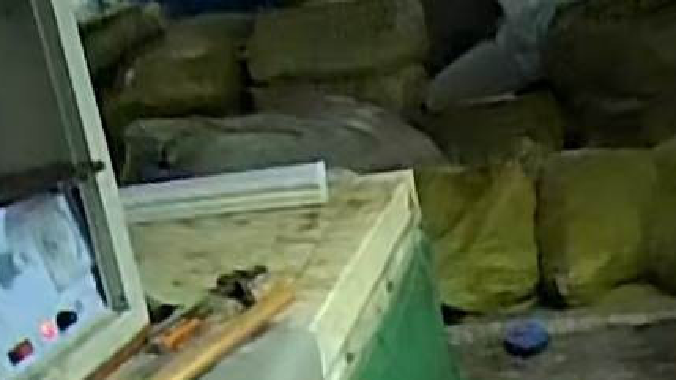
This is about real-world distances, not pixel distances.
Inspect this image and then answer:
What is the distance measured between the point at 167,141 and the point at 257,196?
0.969m

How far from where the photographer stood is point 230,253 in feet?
4.423

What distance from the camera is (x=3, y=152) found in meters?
1.133

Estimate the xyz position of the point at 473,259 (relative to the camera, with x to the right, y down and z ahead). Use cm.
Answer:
(29.1, 15.0, 254.6)

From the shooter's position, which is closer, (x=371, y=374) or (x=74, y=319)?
(x=74, y=319)

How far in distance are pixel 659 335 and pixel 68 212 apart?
34.87 inches

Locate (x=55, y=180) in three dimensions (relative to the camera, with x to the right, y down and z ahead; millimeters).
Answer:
(-268, -9, 1093)

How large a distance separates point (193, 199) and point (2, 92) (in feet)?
1.323

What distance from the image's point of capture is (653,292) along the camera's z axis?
235.2 cm

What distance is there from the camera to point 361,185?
1.469 meters

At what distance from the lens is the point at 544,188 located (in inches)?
96.51

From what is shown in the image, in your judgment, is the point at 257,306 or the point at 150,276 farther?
the point at 150,276

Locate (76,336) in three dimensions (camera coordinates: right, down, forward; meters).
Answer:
(-0.245, 0.137, 1.072)

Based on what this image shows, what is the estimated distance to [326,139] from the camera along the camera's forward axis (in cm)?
280.4

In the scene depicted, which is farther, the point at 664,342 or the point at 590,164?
the point at 590,164

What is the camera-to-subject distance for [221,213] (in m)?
1.449

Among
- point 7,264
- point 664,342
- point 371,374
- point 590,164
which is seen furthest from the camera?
point 590,164

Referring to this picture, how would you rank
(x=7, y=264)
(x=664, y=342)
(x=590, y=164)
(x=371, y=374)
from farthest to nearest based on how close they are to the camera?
(x=590, y=164) > (x=664, y=342) > (x=371, y=374) > (x=7, y=264)

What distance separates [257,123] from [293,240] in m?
1.238

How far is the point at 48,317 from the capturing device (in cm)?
105.1

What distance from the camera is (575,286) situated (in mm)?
2377

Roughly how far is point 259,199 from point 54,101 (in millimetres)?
394
